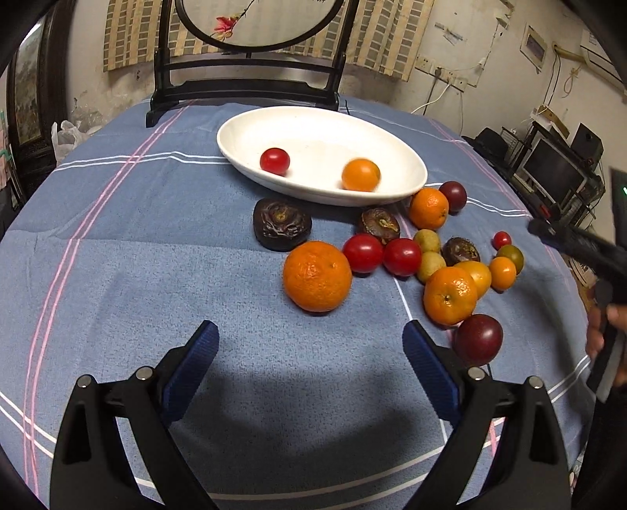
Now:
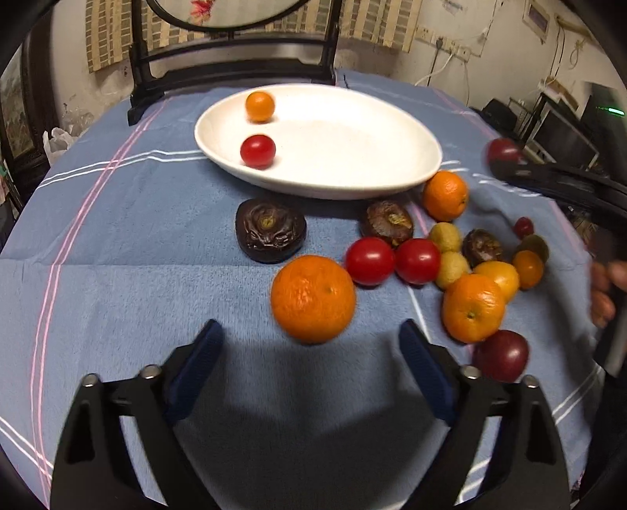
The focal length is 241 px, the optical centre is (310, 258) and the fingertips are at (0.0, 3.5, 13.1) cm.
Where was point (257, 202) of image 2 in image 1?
[272, 200]
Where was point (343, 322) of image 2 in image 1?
[342, 293]
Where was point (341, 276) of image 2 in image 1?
[341, 258]
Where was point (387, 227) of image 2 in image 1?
[378, 229]
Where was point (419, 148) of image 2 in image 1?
[409, 168]
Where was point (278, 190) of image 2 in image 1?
[288, 194]
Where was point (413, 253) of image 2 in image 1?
[399, 249]
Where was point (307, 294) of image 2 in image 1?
[315, 266]
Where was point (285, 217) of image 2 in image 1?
[295, 213]
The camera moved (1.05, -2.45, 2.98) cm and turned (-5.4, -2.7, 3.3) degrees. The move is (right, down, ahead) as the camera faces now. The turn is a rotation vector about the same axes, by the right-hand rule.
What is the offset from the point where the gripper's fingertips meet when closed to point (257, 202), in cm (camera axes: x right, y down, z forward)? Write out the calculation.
In image 1: (272, 200)
Lens distortion: small
With the camera's turn undone = (272, 200) rotated by (5.4, 2.7, -3.3) degrees = (279, 178)
Parallax in y = 178 − 202 = -24 px
Pixels from centre = 178 − 258 = -80 px
Depth = (focal length × move down − pixels from centre × move ahead) / parallax = (241 × (-2.45) − (-80) × 2.98) / (-24) = (-590.45 − (-238.4)) / (-24) = -352.05 / (-24) = 14.7 cm
Right of the camera = (x − centre x) × depth / focal length = (257 − 310) × 14.7 / 241 = -3.2 cm
Down from the camera = (y − centre y) × depth / focal length = (202 − 258) × 14.7 / 241 = -3.4 cm
From the fingertips = (right, down, depth) − fingertips = (-3.2, -3.4, 14.7) − (0.0, 3.5, 13.1) = (-3.2, -6.9, 1.6) cm
Would closing now pinch that exact spot? no
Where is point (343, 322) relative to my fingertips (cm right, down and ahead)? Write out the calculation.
In image 1: (342, 293)
Lens distortion: small
With the camera's turn undone = (342, 293) rotated by (5.4, 2.7, -3.3) degrees = (355, 268)
Parallax in y = 268 − 322 = -54 px
Pixels from centre = 268 − 258 = 10 px
Depth = (focal length × move down − pixels from centre × move ahead) / parallax = (241 × (-2.45) − 10 × 2.98) / (-54) = (-590.45 − 29.8) / (-54) = -620.25 / (-54) = 11.5 cm
Right of the camera = (x − centre x) × depth / focal length = (343 − 310) × 11.5 / 241 = 1.6 cm
Down from the camera = (y − centre y) × depth / focal length = (322 − 258) × 11.5 / 241 = 3.1 cm
From the fingertips = (right, down, depth) − fingertips = (1.6, 3.1, 11.5) − (0.0, 3.5, 13.1) = (1.6, -0.4, -1.6) cm
Would closing now pinch that exact spot? yes
